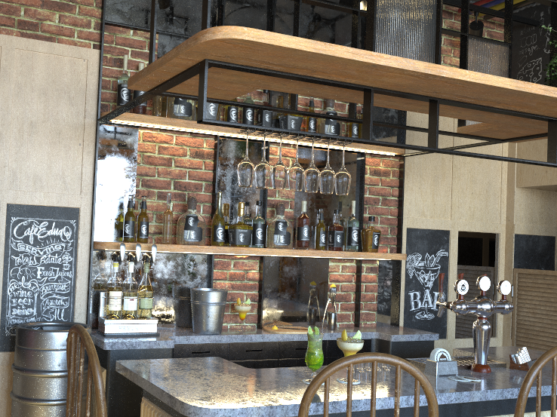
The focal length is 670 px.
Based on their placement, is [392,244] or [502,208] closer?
[392,244]

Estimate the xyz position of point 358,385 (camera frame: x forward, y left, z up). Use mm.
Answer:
(2528, -299, -664)

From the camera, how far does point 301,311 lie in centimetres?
423

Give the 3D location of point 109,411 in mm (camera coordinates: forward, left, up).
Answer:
(3212, 831, -1006)

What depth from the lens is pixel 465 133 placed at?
371cm

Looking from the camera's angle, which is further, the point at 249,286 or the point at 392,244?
the point at 392,244

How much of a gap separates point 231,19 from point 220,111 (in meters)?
0.61

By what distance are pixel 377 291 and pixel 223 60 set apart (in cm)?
258

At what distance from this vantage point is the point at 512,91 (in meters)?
2.75

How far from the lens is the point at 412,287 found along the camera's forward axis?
4.69m

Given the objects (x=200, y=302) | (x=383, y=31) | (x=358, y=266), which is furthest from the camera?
(x=358, y=266)

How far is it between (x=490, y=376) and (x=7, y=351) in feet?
7.59

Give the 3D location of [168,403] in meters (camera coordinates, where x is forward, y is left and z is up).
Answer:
(2.19, 0.36, -0.65)

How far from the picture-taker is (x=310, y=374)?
269cm

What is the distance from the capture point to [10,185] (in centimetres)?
334

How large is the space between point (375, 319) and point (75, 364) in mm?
2727

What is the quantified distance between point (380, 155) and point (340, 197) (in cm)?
44

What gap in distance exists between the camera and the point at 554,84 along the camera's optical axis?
3278 millimetres

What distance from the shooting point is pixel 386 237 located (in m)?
4.59

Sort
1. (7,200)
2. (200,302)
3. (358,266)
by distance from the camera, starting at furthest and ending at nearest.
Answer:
(358,266) → (200,302) → (7,200)

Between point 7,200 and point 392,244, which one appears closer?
point 7,200

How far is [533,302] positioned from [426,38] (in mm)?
2720

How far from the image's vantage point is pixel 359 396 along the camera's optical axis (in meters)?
2.35
